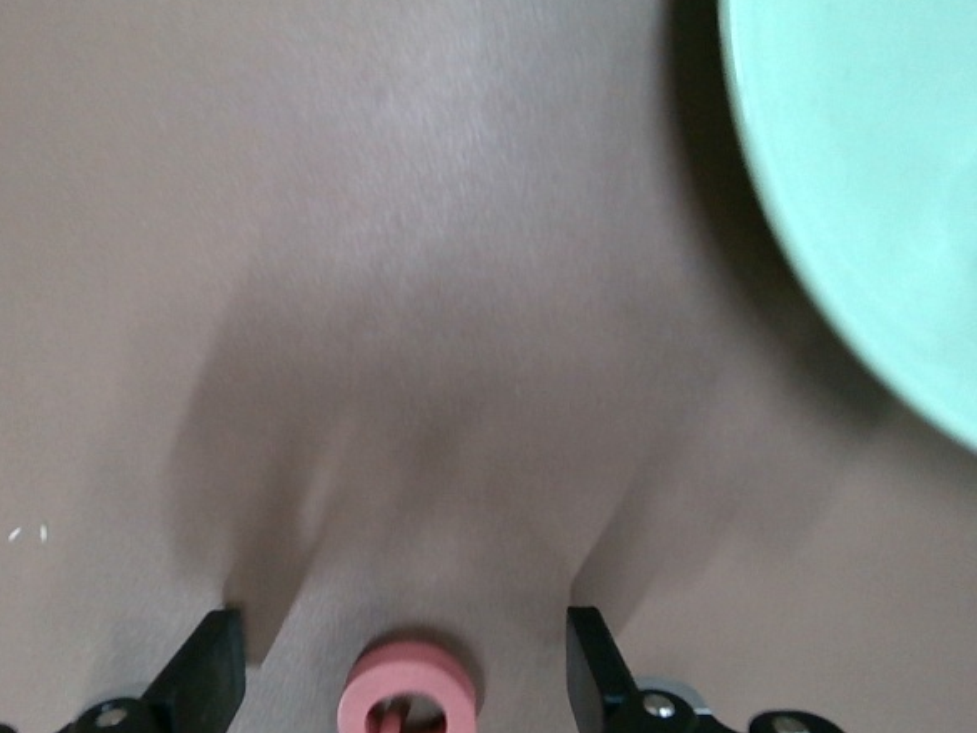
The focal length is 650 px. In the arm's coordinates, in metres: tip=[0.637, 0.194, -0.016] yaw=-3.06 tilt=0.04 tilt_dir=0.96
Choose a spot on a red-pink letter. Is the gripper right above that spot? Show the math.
Red-pink letter: at (406, 717)
Spot straight below the gripper: (403, 626)
Offset right in the picture ≈ 0.002 m
Offset up in the picture ≈ -0.018 m
Picture right, in the arm's axes = (cos(yaw), sin(yaw)) = (cos(-3.06), sin(-3.06)) = (-0.997, -0.082)
Picture up, in the arm's axes = (-sin(yaw), cos(yaw)) = (0.082, -0.997)
Move = offset right × picture right + offset up × picture up = 0.002 × (-0.997, -0.082) + (-0.018) × (0.082, -0.997) = (-0.003, 0.018) m
New position = tip + move = (0.637, 0.194) + (-0.003, 0.018) = (0.634, 0.212) m
Distance to move = √((-0.003)² + 0.018²) = 0.018 m
Lined up (within 0.02 m)? 0.018 < 0.02, so yes
